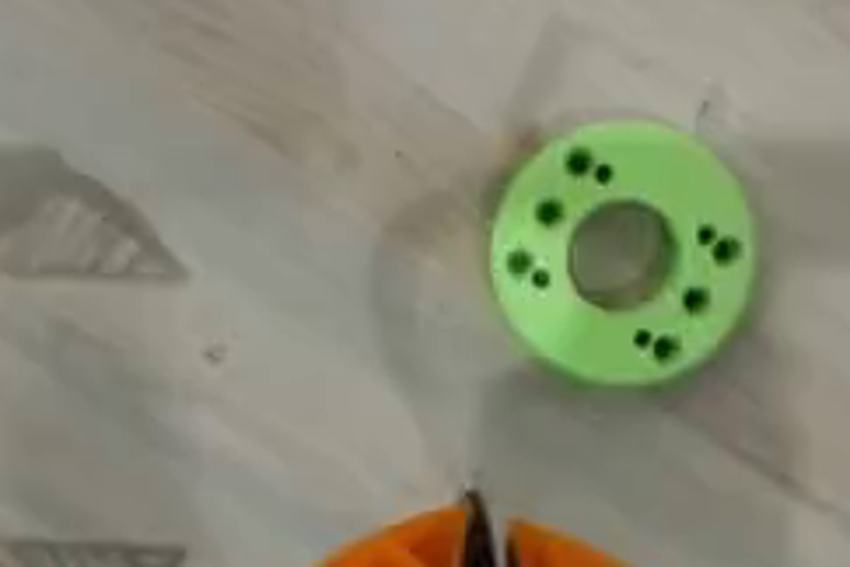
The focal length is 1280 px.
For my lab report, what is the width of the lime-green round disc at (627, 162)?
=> 8.9 cm
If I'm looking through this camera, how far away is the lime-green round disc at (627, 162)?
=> 42.6 cm
